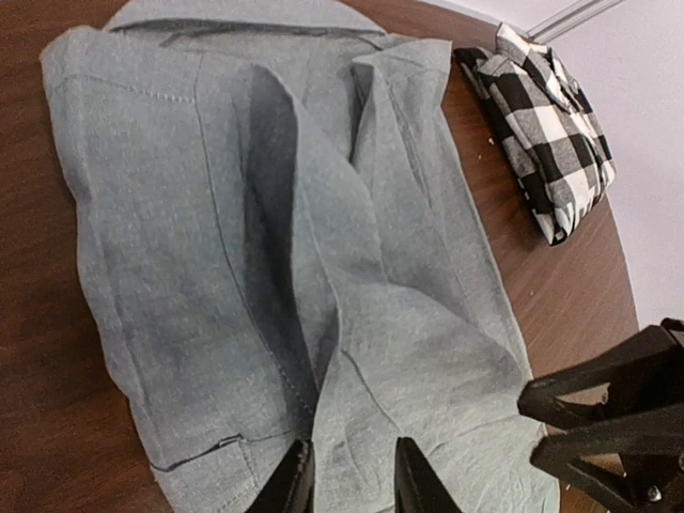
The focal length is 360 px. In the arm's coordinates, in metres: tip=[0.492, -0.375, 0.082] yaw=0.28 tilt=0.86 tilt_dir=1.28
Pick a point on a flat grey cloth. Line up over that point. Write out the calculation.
Flat grey cloth: at (267, 246)
Spot straight below the gripper: (288, 426)
Offset right in the image ≈ -0.015 m
Offset up in the image ≈ 0.071 m
Image right, in the arm's axes = (cos(yaw), sin(yaw)) = (cos(0.28), sin(0.28)) = (0.961, 0.276)
Image up, in the arm's axes = (-sin(yaw), cos(yaw)) = (-0.276, 0.961)
Move = offset right × image right + offset up × image up = -0.015 × (0.961, 0.276) + 0.071 × (-0.276, 0.961) = (-0.034, 0.064) m
Target = tip + move = (0.492, -0.375) + (-0.034, 0.064) = (0.458, -0.311) m
Length of the move = √((-0.034)² + 0.064²) = 0.072 m
Already lined up (within 0.02 m)? 0.072 ≥ 0.02, so no
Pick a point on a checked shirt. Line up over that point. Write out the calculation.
Checked shirt: at (545, 128)
Spot straight below the gripper: (288, 426)
Offset right in the image ≈ 0.222 m
Offset up in the image ≈ 0.225 m
Image right, in the arm's axes = (cos(yaw), sin(yaw)) = (cos(0.28), sin(0.28)) = (0.961, 0.276)
Image up, in the arm's axes = (-sin(yaw), cos(yaw)) = (-0.276, 0.961)
Move = offset right × image right + offset up × image up = 0.222 × (0.961, 0.276) + 0.225 × (-0.276, 0.961) = (0.151, 0.277) m
Target = tip + move = (0.492, -0.375) + (0.151, 0.277) = (0.643, -0.098) m
Length of the move = √(0.151² + 0.277²) = 0.315 m
Already lined up (within 0.02 m)? 0.315 ≥ 0.02, so no
